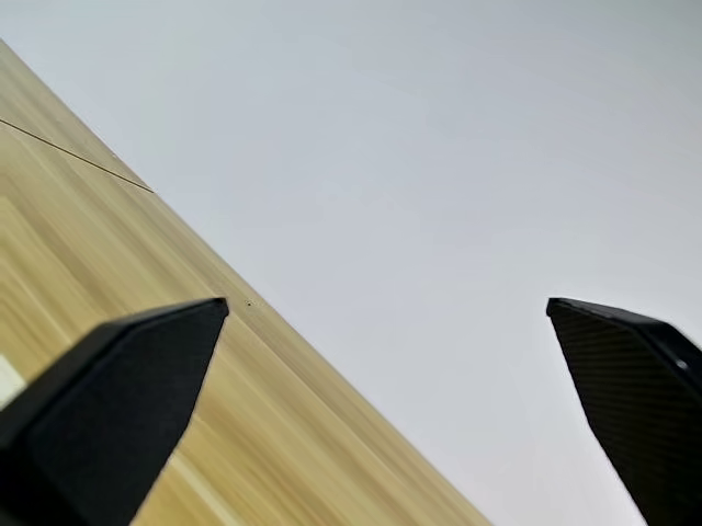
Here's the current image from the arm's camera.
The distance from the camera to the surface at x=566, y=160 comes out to 21 in.
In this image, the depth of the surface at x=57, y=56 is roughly 28 in.
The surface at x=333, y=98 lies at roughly 24 in from the camera.
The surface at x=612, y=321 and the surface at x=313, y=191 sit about 23 in from each other.
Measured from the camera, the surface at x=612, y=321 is 3 in away.
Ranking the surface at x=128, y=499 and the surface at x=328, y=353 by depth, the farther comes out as the surface at x=328, y=353.
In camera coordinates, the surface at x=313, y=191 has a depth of 24 in.
